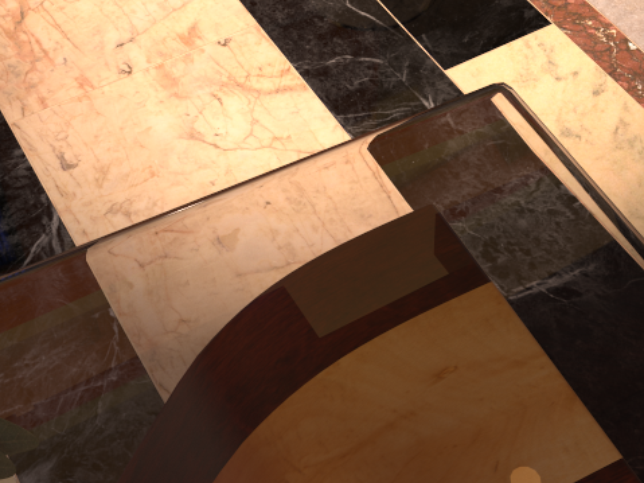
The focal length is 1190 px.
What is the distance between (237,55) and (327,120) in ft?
0.77

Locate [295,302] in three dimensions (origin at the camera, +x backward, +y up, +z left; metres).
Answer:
(-1.25, -0.06, 0.03)

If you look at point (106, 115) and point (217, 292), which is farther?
point (106, 115)

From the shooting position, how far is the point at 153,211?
6.42ft

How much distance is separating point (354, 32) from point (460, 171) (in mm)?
911

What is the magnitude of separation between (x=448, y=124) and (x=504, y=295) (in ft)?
0.81

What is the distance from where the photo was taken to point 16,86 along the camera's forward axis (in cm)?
214

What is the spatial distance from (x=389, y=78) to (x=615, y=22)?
1.47ft

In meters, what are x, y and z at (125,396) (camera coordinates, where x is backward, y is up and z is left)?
(-1.19, -0.15, 0.19)

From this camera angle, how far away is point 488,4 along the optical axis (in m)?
2.26

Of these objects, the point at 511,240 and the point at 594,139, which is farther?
the point at 594,139

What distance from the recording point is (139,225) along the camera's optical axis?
132 cm

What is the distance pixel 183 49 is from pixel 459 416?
1.21 metres

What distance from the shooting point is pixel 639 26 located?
2214mm

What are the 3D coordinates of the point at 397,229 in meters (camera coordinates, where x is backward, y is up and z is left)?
(-1.31, 0.01, -0.08)

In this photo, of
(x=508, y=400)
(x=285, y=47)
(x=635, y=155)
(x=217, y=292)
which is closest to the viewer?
(x=508, y=400)

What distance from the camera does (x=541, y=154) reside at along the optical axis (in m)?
1.37

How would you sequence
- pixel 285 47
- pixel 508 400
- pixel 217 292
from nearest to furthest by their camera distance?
pixel 508 400
pixel 217 292
pixel 285 47

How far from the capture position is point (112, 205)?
6.45 feet

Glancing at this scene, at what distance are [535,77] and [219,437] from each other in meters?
1.19

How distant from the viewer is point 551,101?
210cm

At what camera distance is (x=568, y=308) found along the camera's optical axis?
4.09 ft

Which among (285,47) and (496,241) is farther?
(285,47)
